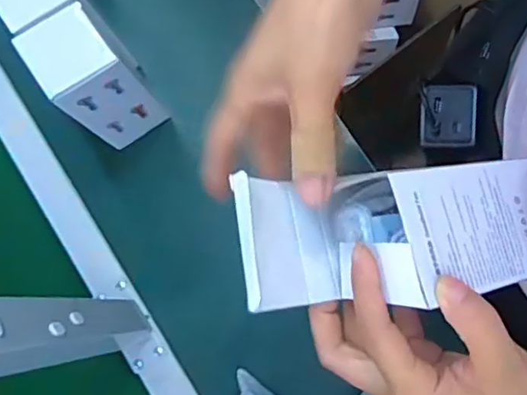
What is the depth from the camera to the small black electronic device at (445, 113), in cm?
48.8
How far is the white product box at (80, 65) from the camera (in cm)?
60.8
